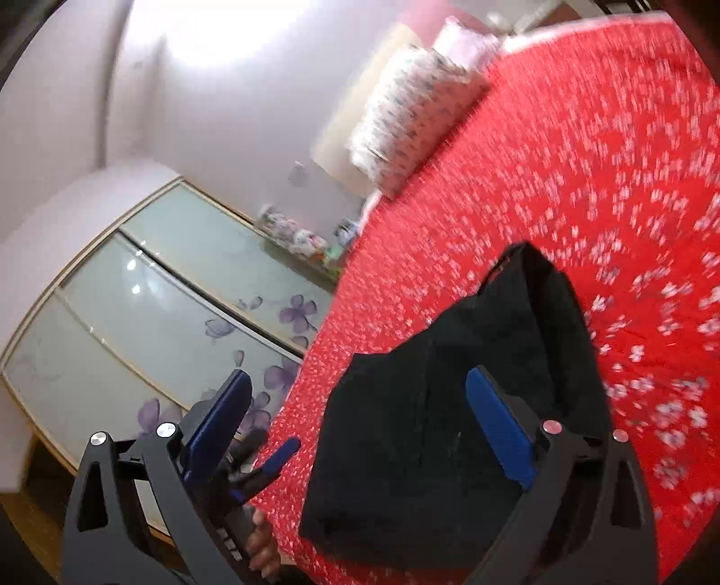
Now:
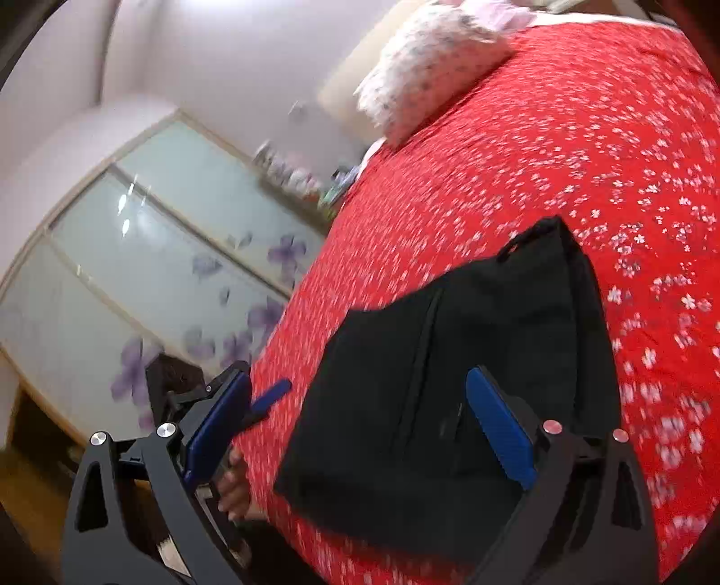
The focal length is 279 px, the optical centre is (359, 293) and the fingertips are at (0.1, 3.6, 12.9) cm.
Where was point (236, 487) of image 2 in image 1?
[264, 547]
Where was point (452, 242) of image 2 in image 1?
[450, 284]
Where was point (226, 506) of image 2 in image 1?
[256, 565]
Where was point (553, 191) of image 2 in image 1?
[535, 219]
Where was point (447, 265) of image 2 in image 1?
[447, 306]
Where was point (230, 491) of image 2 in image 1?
[258, 551]
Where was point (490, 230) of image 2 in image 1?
[483, 268]
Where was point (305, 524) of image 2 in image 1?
[330, 562]
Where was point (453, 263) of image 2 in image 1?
[452, 304]
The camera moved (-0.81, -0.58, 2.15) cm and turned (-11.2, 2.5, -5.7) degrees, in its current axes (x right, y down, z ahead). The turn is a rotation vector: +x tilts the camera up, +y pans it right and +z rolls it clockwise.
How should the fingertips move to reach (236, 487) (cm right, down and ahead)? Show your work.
Same point in image 1: (264, 547)
Lens distortion: too large to triangulate
Estimated depth ≈ 22.3 cm
Right of the camera ≈ -13.1 cm
Down from the camera ≈ 20.7 cm
Offset = (right, down, depth) − fingertips = (-13.1, 20.7, 22.3) − (0.1, 3.6, 12.9) = (-13.2, 17.1, 9.4) cm
Between the fingers? no
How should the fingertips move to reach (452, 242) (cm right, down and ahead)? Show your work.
Same point in image 1: (450, 284)
Lens distortion: too large to triangulate
Estimated depth ≈ 34.2 cm
Right of the camera ≈ 12.1 cm
Down from the camera ≈ -6.7 cm
Offset = (right, down, depth) − fingertips = (12.1, -6.7, 34.2) − (0.1, 3.6, 12.9) = (12.0, -10.3, 21.3) cm
Between the fingers? no
